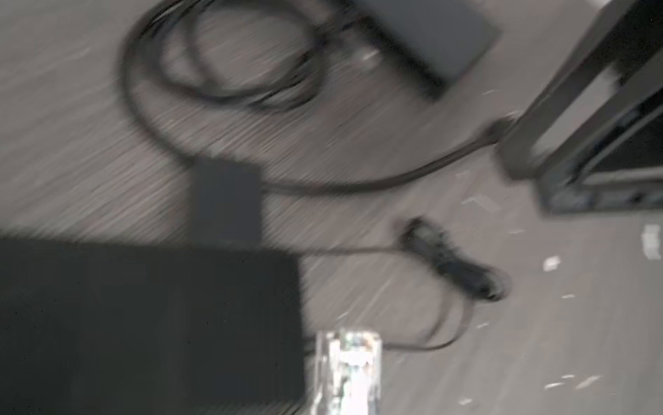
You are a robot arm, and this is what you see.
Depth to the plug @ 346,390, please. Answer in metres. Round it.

Along the camera's viewing axis, the plug @ 346,390 is 0.09 m out.

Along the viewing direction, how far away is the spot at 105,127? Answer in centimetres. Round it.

The estimated depth of the spot at 105,127 from the camera is 26 cm.

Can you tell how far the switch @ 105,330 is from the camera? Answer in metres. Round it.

From the viewpoint of this photo, the switch @ 105,330 is 0.18 m away.

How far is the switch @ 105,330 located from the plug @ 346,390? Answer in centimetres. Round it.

distance from the switch @ 105,330 to the plug @ 346,390 is roughly 13 cm

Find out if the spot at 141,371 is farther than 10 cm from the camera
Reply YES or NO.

YES

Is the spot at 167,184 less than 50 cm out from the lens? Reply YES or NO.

YES

